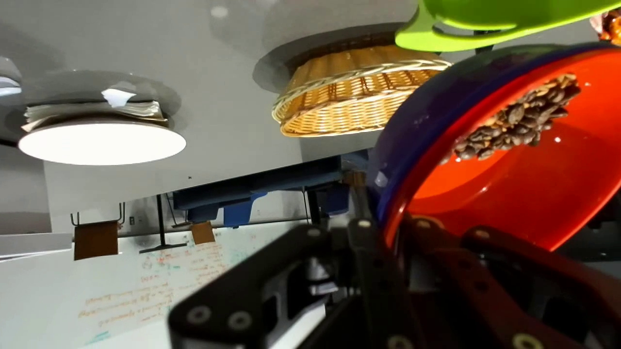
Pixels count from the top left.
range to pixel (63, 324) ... 323 centimetres
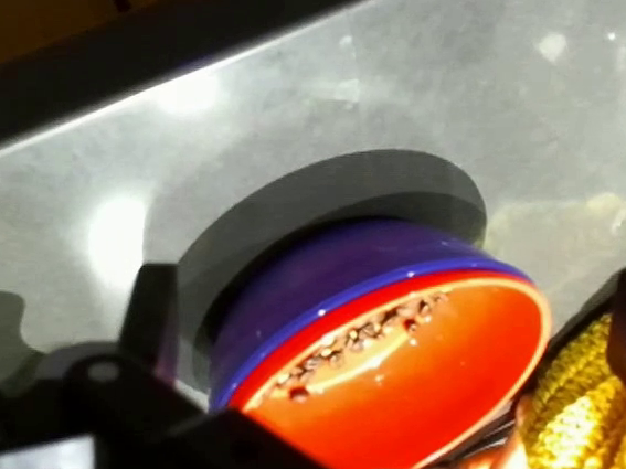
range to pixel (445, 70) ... 28 centimetres
